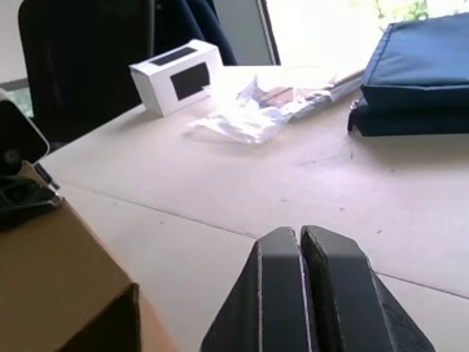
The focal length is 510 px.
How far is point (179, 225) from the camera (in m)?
0.465
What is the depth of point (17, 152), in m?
0.289
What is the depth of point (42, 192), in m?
0.230
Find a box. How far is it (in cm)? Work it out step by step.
Pixel: (172, 78)
Opposite edges: (139, 93), (220, 60)
Apparent size = √((220 - 139)² + (93 - 60)²) = 87 px
Actual size ≈ 13.2 cm
Depth = focal length × actual size / apparent size = 510 × 13.2 / 87 = 77.4 cm
